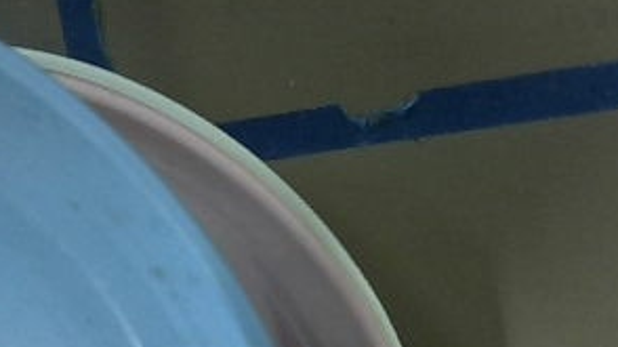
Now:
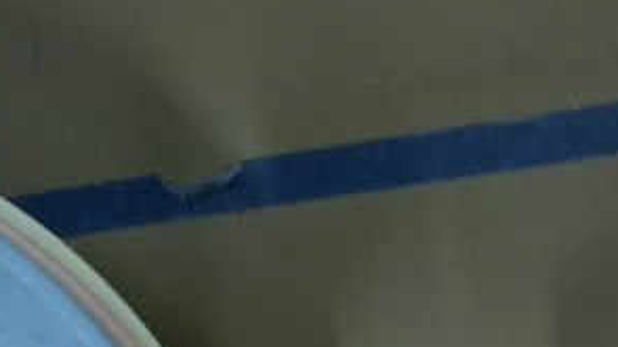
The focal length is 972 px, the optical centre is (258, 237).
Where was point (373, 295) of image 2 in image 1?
[541, 217]
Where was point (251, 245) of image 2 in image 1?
[426, 170]
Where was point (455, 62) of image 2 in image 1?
out of view
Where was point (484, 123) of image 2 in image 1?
out of view
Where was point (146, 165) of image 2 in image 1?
[330, 96]
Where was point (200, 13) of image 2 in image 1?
out of view
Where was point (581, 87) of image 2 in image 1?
out of view
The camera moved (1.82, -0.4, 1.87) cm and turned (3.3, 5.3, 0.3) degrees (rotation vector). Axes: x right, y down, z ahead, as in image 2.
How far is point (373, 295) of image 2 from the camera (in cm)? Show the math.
In image 1: (541, 217)
Lens distortion: small
Without the rotation = (541, 217) rotated by (-3.3, -5.3, -0.3) degrees = (446, 272)
Parallax in x = 446 − 373 = 73 px
Pixels from centre = 446 − 258 = 188 px
Depth = (focal length × move right − pixels from centre × move ahead) ÷ parallax = (972 × 1.82 − 188 × 1.87) ÷ 73 = (1769.04 − 351.56) ÷ 73 = 1417.48 ÷ 73 = 19.4 cm
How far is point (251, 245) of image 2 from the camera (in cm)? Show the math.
In image 1: (426, 170)
Lens distortion: small
Without the rotation = (426, 170) rotated by (-3.3, -5.3, -0.3) degrees = (334, 226)
Parallax in x = 334 − 251 = 83 px
Pixels from centre = 334 − 258 = 76 px
Depth = (focal length × move right − pixels from centre × move ahead) ÷ parallax = (972 × 1.82 − 76 × 1.87) ÷ 83 = (1769.04 − 142.12) ÷ 83 = 1626.92 ÷ 83 = 19.6 cm
